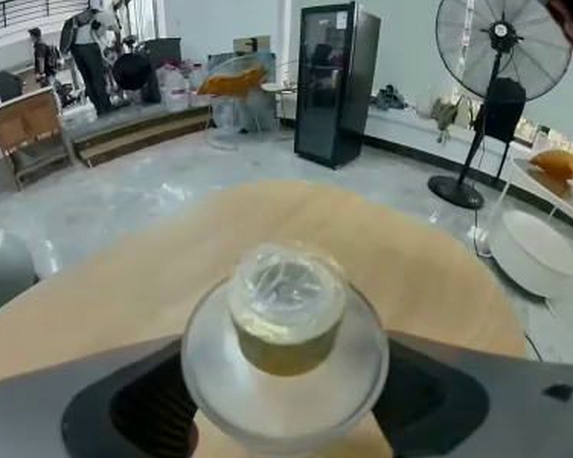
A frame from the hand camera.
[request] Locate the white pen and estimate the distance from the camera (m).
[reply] There isn't a white pen in this view.
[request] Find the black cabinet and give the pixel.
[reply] (331, 84)
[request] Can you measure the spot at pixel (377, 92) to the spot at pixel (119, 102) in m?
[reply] approx. 3.64 m
